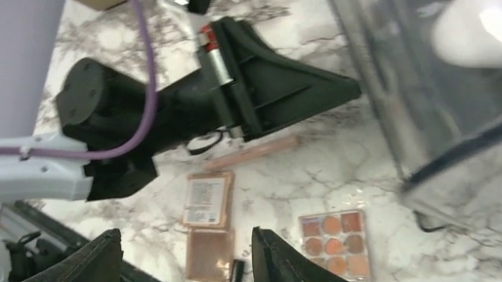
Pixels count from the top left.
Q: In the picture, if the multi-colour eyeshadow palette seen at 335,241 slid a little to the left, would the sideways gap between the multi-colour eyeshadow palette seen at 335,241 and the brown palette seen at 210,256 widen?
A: No
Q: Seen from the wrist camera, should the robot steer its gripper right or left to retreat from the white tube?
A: Left
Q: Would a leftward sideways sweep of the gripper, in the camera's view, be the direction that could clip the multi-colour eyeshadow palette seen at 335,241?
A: No
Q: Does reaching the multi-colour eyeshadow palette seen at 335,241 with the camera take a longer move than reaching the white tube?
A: Yes
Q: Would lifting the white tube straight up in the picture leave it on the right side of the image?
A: Yes
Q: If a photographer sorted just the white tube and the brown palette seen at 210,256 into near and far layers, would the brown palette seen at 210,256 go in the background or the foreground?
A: The background
